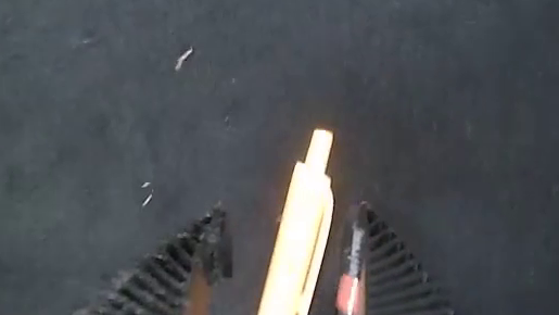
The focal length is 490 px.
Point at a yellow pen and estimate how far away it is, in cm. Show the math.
Position in the image: (290, 275)
Endpoints: (267, 274), (315, 287)
Span in the image = √((315 − 267)² + (287 − 274)²) = 50 px
Actual span ≈ 1.6 cm
Depth = focal length × actual span ÷ span in the image = 490 × 1.6 ÷ 50 = 15.7 cm
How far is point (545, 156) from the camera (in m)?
0.143
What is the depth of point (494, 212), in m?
0.146
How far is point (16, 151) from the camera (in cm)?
14.4
